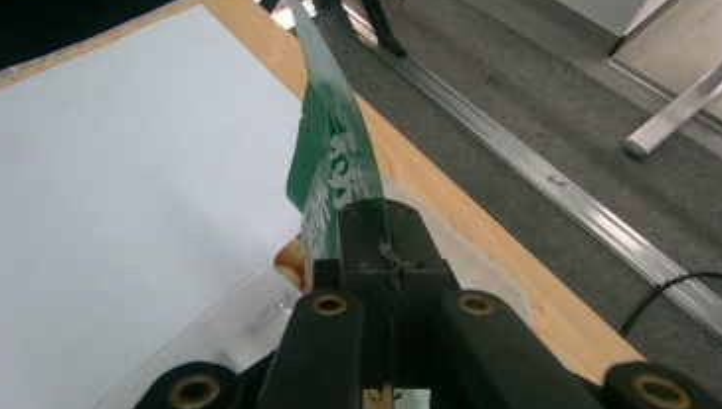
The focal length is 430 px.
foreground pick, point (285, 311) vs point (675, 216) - point (285, 311)
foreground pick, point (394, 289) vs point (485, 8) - point (394, 289)
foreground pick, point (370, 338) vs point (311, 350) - point (311, 350)
